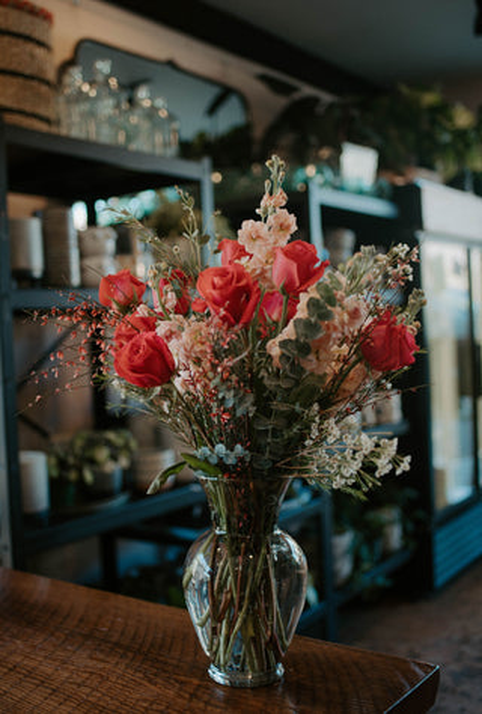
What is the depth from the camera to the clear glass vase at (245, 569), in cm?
98.7
